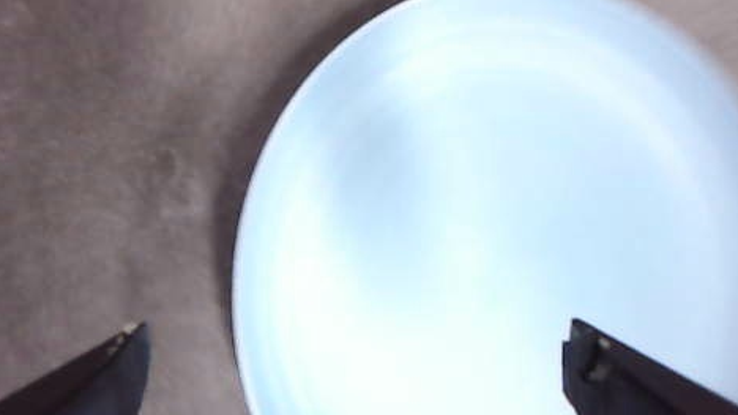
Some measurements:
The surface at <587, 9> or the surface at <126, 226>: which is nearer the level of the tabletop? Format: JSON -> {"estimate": "surface at <126, 226>"}
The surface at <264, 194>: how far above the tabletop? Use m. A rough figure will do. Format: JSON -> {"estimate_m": 0.02}
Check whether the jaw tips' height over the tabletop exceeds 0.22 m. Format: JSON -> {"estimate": false}
